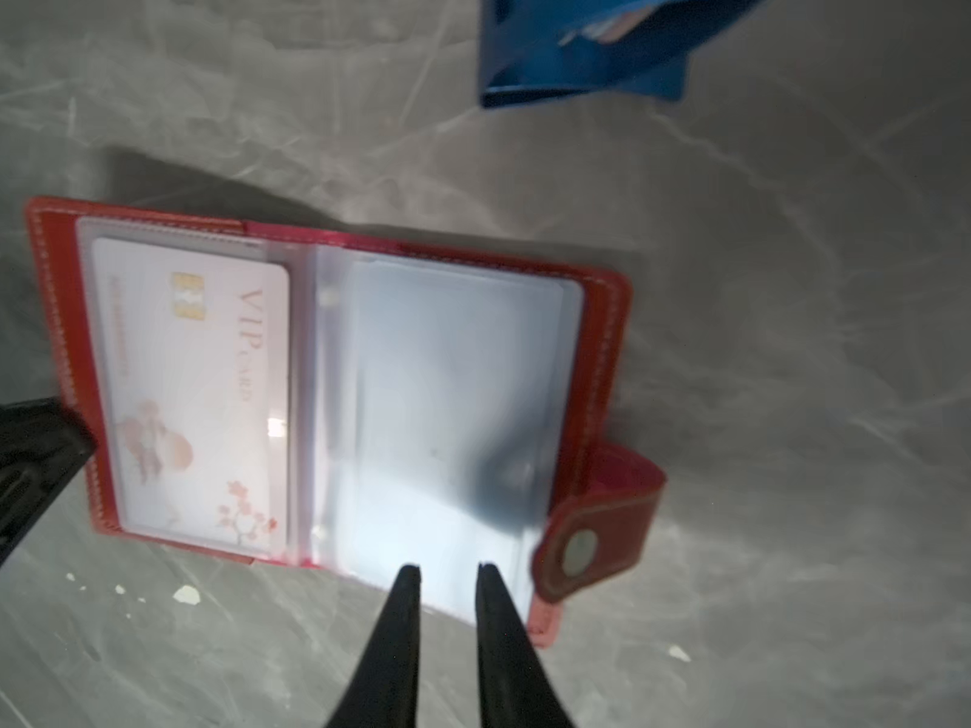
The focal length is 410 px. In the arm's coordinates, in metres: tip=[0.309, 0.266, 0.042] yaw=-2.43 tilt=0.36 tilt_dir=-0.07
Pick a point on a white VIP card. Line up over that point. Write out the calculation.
White VIP card: pixel (189, 322)
Going straight down, the gripper lands at: (452, 531)
Error right in the picture ≈ -0.071 m
Error up in the picture ≈ 0.055 m
Picture right, in the arm's axes = (cos(yaw), sin(yaw)) = (cos(-2.43), sin(-2.43)) = (-0.757, -0.653)
Picture up, in the arm's axes = (-sin(yaw), cos(yaw)) = (0.653, -0.757)
Move = error right × picture right + error up × picture up = -0.071 × (-0.757, -0.653) + 0.055 × (0.653, -0.757) = (0.090, 0.005) m
Target = tip + move = (0.309, 0.266) + (0.090, 0.005) = (0.399, 0.271) m
Distance to move = √(0.090² + 0.005²) = 0.090 m
Already lined up (within 0.02 m)? 0.090 ≥ 0.02, so no
